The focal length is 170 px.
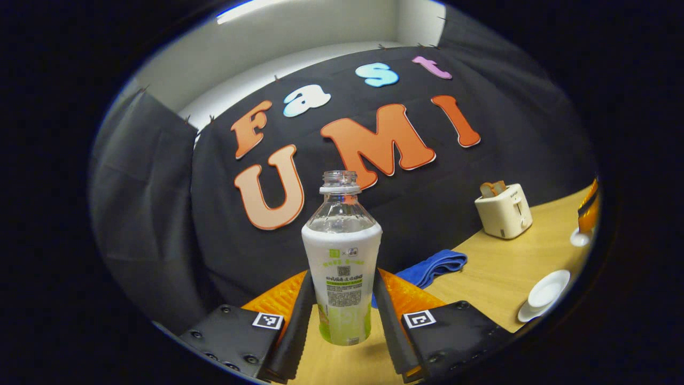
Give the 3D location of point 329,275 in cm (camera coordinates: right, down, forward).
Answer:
(-0.8, 6.0, 10.2)

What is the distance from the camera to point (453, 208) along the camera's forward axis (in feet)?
1.713

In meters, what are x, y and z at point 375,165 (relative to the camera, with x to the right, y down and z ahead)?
(0.110, -0.109, 0.539)

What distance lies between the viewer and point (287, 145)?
2.037ft

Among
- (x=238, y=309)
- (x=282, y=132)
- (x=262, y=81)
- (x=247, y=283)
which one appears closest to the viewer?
(x=238, y=309)

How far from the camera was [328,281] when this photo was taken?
103 mm

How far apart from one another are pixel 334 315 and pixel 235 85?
1812 millimetres

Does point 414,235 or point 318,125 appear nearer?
point 414,235

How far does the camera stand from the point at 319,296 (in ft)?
0.367

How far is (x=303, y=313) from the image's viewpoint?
0.078 meters

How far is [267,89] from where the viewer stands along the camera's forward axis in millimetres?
834

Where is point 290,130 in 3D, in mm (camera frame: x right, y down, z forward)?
(-212, -304, 643)

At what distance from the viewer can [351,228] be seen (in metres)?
0.100

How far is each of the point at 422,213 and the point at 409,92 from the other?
0.604m

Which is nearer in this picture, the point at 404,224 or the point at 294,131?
the point at 404,224

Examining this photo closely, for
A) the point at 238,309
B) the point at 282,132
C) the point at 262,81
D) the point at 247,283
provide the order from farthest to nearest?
the point at 262,81 > the point at 282,132 > the point at 247,283 > the point at 238,309

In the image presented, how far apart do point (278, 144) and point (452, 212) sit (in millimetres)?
736

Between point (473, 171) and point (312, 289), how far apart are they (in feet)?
2.294

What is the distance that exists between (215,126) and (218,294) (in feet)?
3.731

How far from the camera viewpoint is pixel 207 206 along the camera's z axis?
0.609 m

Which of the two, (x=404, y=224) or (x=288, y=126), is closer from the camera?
(x=404, y=224)

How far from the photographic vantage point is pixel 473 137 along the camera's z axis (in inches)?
20.86

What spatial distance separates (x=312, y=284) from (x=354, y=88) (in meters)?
0.848
